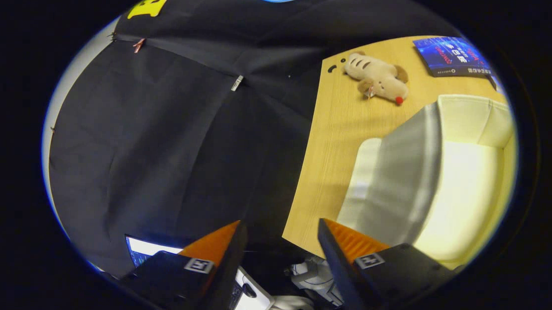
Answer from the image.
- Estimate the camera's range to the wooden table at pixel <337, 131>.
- 44.6 centimetres
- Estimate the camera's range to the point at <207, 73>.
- 66.4 centimetres
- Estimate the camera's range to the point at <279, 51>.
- 62.1 centimetres
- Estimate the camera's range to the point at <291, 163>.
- 91.2 centimetres
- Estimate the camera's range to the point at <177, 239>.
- 54.9 centimetres
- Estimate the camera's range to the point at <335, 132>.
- 44.9 centimetres
